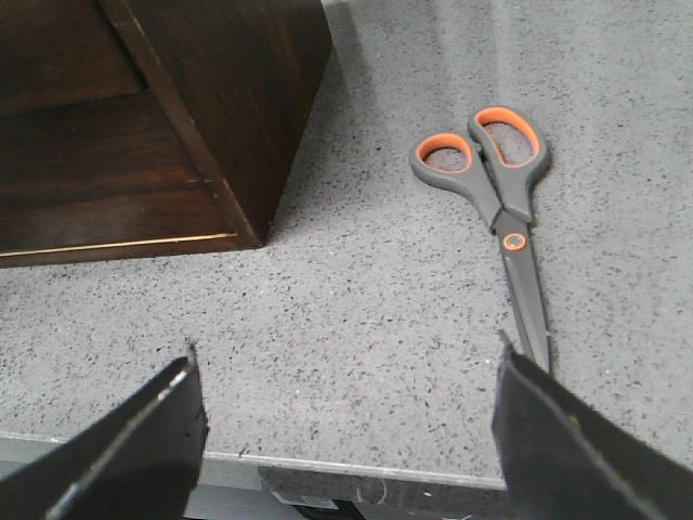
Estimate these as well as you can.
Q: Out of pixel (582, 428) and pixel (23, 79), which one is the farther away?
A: Pixel (23, 79).
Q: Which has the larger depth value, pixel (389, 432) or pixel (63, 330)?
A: Pixel (63, 330).
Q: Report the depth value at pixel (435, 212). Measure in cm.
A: Approximately 31.0 centimeters.
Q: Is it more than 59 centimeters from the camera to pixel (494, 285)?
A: No.
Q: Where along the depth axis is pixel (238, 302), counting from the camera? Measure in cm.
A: Approximately 30.4 centimeters.
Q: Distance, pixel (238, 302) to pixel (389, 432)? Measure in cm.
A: Approximately 12.0 centimeters.
